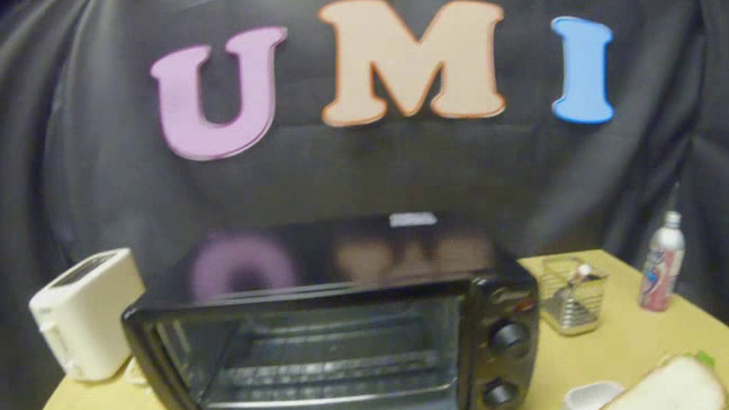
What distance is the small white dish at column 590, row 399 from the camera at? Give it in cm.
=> 27.2 cm
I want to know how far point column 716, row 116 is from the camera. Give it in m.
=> 0.641 m
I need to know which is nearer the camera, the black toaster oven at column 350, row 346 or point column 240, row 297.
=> point column 240, row 297
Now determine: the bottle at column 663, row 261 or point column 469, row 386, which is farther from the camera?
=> the bottle at column 663, row 261
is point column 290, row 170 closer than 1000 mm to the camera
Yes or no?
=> yes
